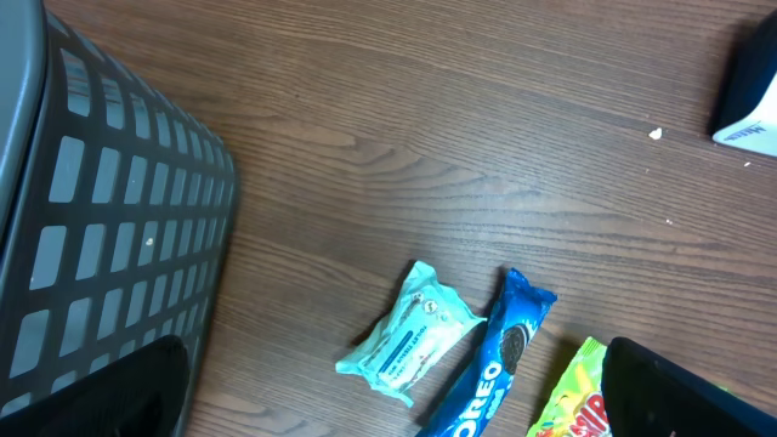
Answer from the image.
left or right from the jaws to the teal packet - Right.
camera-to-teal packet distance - 0.357 m.
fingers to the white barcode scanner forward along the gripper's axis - 0.258 m.
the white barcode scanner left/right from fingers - Right by 0.298 m.
